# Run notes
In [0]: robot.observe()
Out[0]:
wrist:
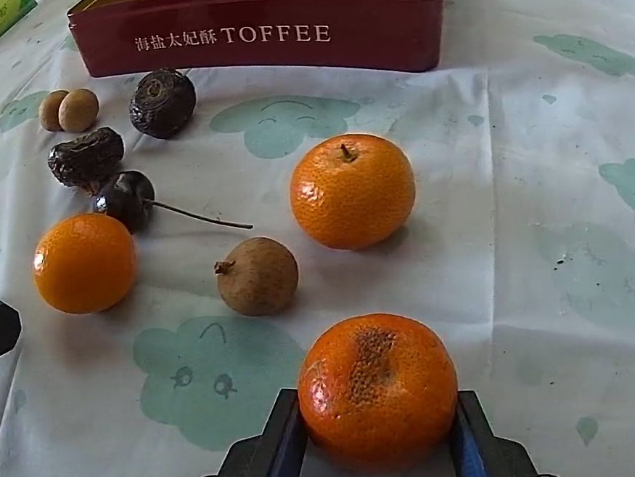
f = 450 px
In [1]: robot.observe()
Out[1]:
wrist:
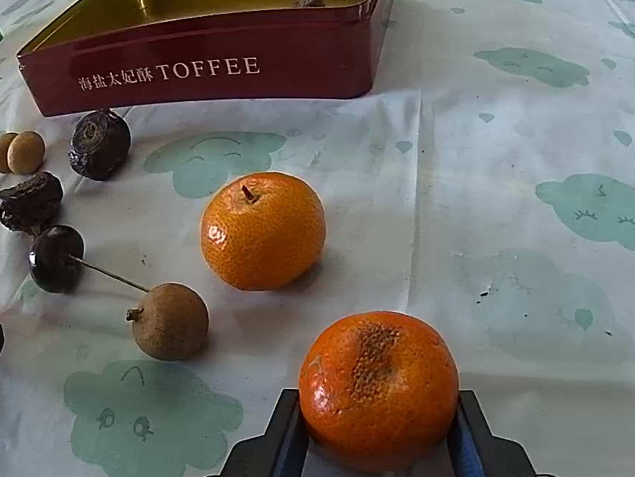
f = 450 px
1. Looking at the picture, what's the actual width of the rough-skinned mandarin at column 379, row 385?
Approx. 39 millimeters
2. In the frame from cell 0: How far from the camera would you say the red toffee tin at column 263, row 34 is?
Approx. 205 millimeters
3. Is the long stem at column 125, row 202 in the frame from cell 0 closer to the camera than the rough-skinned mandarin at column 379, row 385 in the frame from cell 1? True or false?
False
